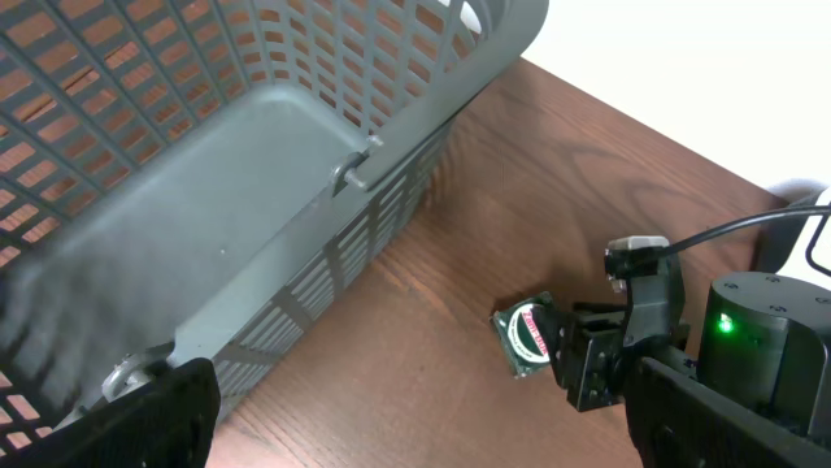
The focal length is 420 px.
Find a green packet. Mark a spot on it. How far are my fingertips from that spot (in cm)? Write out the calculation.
Where the fingertips would meet: at (415, 384), depth ≈ 9.5 cm
Green packet: at (523, 345), depth ≈ 39.5 cm
Ahead = object depth - fingertip depth = 39.5 - 9.5 = 30.0 cm
Right of the fingertips ≈ 9.9 cm
Down from the fingertips ≈ 7.0 cm
Distance = sqrt(ahead^2 + right^2 + down^2) = sqrt(30.0^2 + 9.9^2 + 7.0^2) = 32.4 cm
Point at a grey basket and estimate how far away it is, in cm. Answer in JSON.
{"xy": [275, 104], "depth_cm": 48.8}
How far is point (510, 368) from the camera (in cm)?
40.5
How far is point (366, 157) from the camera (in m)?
0.174
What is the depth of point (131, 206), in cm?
42.7
